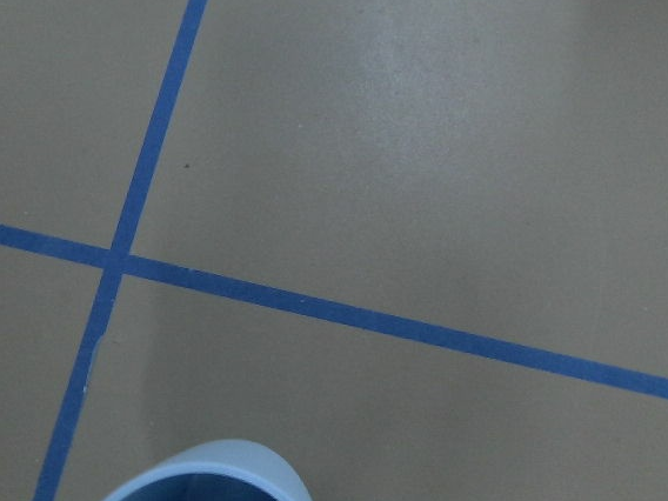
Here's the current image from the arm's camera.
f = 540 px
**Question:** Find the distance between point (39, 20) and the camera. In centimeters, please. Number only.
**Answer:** 28.8

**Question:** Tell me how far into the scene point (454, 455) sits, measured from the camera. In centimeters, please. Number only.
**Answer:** 26.4

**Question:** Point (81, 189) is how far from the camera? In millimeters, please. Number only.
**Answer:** 274

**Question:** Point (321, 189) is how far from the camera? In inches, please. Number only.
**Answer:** 11.1

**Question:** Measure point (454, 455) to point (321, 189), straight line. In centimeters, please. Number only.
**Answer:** 14.7

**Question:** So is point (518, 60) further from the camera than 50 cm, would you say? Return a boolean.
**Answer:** False

